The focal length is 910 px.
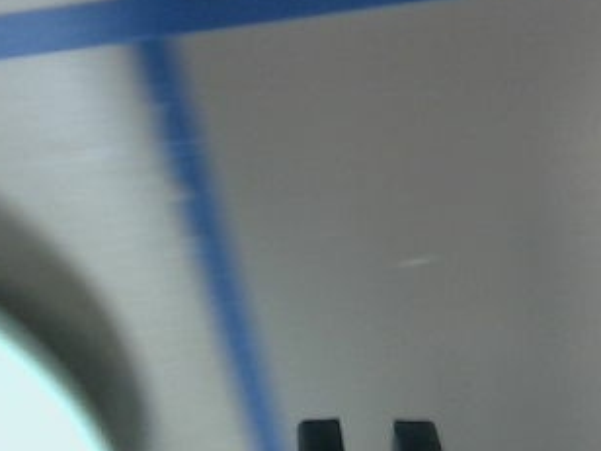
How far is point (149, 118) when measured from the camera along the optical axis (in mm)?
202

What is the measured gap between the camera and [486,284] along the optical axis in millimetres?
231

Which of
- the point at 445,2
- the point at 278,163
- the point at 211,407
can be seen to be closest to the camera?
the point at 445,2

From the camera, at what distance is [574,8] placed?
19.1cm

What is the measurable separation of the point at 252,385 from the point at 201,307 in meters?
0.030

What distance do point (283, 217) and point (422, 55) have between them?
0.051 metres

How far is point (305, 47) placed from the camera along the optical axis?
0.194 m

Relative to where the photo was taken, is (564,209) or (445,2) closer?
(445,2)

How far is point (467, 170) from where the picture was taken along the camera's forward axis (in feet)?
0.695

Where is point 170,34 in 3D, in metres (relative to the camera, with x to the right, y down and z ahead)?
(-0.027, -0.040, 0.192)

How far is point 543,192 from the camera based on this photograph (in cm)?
21.6

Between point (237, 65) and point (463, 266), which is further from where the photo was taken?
point (463, 266)

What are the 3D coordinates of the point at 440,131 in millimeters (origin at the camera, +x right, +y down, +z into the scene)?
(31, -21, 206)

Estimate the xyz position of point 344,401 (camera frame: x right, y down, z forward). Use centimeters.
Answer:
(1.2, 4.9, 25.3)

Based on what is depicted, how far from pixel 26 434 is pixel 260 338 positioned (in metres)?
0.073

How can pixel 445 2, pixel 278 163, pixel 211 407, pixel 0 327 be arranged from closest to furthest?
pixel 445 2 < pixel 278 163 < pixel 0 327 < pixel 211 407

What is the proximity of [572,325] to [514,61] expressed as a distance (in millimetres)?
78

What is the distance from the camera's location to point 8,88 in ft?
0.647

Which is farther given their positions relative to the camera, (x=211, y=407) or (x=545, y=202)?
(x=211, y=407)

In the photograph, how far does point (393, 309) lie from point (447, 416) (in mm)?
43

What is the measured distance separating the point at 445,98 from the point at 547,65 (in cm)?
2.3

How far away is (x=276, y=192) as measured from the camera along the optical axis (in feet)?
0.703

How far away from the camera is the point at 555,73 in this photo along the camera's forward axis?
19.9 centimetres
